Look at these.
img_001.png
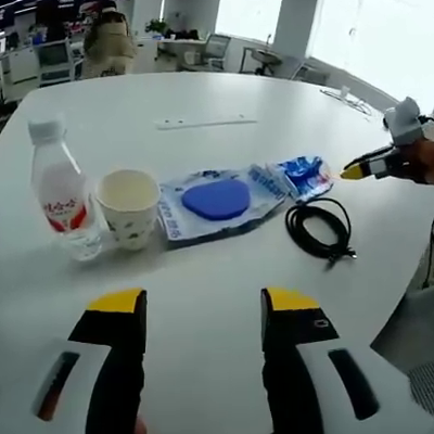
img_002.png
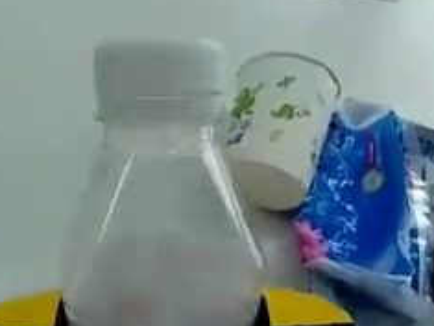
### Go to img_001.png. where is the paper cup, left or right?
Left

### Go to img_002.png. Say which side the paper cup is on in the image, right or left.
Right

